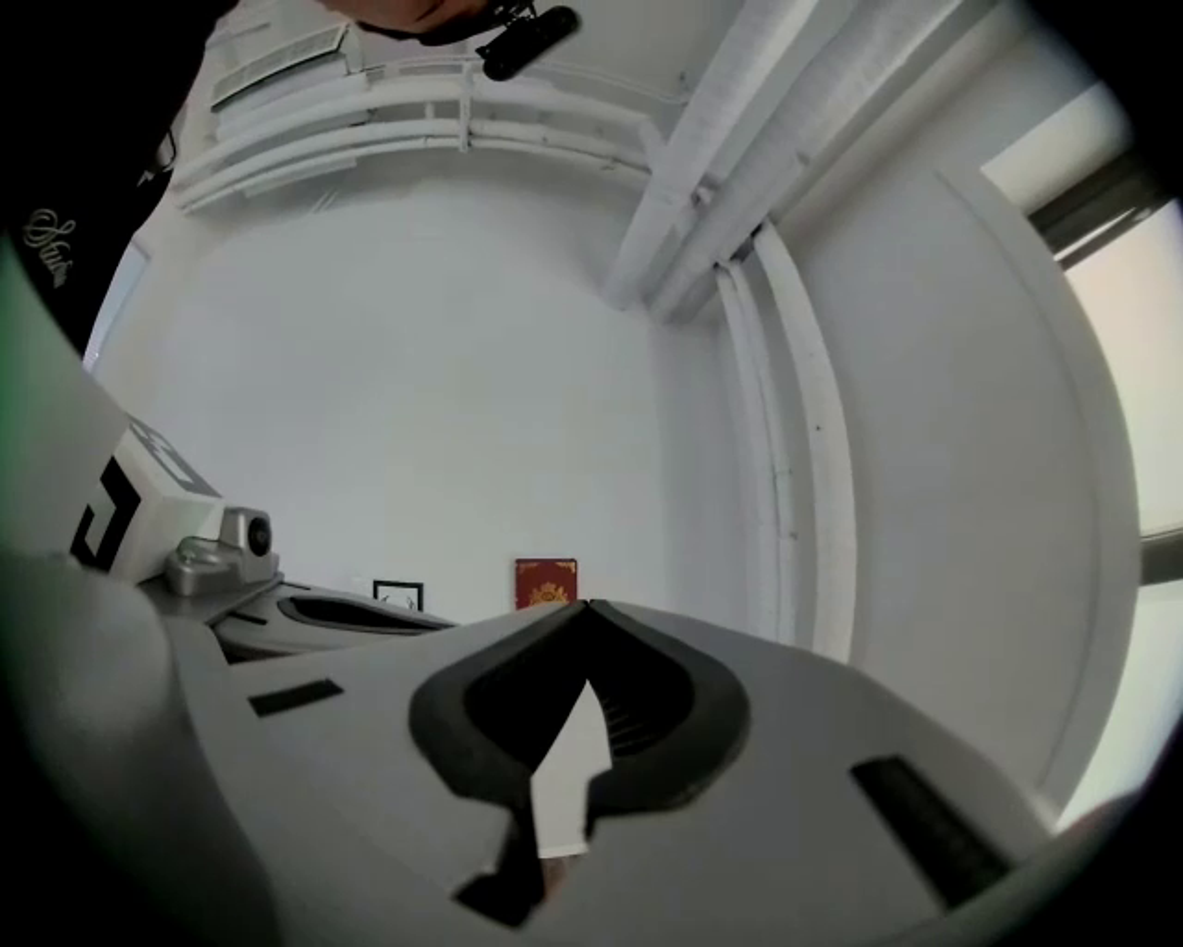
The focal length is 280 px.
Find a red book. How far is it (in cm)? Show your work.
Location: (540, 579)
Opposite edges: (516, 583), (575, 583)
Span in the image = 575 - 516 = 59 px
Actual span ≈ 16.7 cm
Distance = focal length * actual span / span in the image = 280 * 16.7 / 59 = 79.3 cm
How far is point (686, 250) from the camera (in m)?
0.800
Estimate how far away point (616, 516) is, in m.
0.885
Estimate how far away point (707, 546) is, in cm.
94.9
